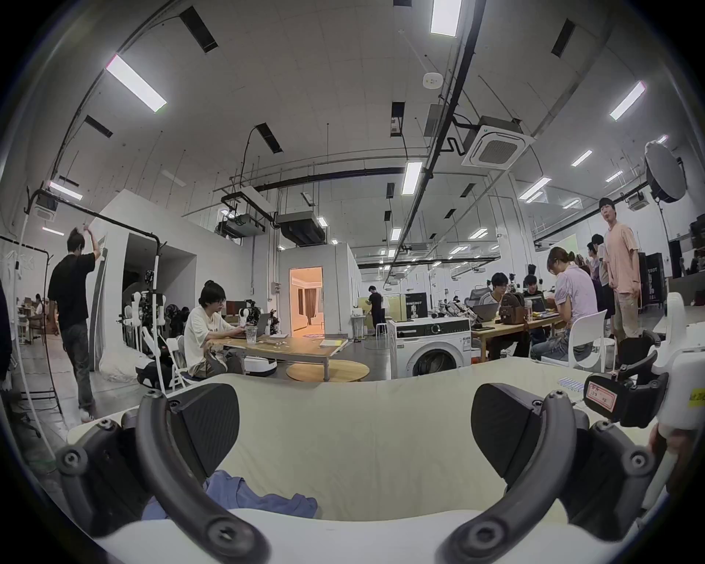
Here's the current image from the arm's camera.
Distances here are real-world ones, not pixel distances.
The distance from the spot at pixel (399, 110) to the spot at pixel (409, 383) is 526 cm.
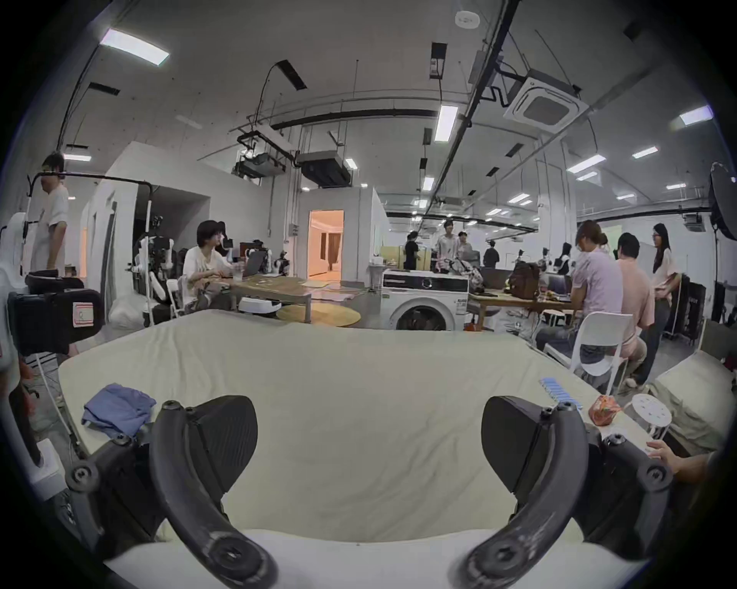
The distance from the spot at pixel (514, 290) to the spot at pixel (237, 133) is 759 cm.
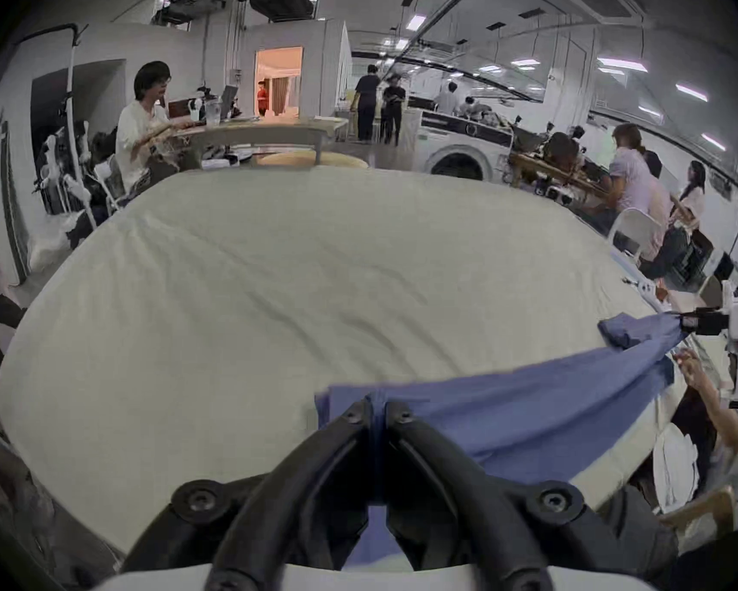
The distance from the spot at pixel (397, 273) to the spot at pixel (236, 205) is 43 cm.
